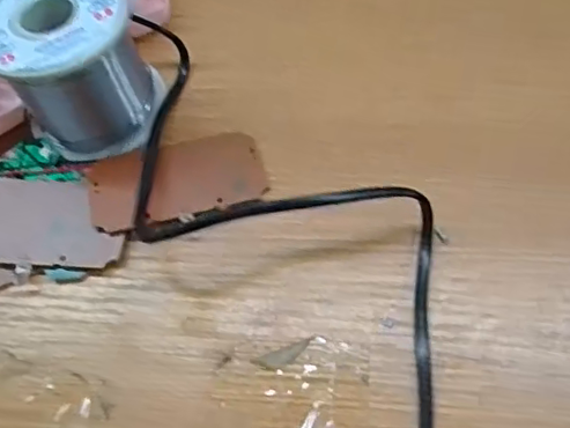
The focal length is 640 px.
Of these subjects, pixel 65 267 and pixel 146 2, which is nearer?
pixel 65 267

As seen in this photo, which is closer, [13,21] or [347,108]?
[13,21]

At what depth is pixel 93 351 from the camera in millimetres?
262

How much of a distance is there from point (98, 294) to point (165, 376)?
0.046 metres

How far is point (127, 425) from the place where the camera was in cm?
24.9

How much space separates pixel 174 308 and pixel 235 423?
0.052 m

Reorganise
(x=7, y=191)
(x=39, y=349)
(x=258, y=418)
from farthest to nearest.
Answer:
(x=7, y=191) → (x=39, y=349) → (x=258, y=418)

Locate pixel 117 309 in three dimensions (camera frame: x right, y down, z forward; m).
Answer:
(-0.066, 0.037, 0.269)

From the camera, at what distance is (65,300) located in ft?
0.900

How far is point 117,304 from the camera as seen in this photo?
27.0 centimetres

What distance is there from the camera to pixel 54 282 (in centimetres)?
27.8

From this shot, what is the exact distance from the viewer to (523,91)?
284 millimetres

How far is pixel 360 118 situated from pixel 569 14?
4.78 inches

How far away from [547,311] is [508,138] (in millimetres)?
77

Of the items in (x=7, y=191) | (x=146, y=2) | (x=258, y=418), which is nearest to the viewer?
(x=258, y=418)

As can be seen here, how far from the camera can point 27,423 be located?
9.94 inches

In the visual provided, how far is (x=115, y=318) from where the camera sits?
0.268m

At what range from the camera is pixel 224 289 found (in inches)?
10.52

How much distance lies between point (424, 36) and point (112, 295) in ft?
0.615

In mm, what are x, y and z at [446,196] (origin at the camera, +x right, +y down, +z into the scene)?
(69, -8, 270)

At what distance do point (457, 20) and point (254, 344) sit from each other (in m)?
0.185

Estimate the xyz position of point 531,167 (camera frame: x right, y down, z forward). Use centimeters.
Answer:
(10.6, -2.0, 26.7)
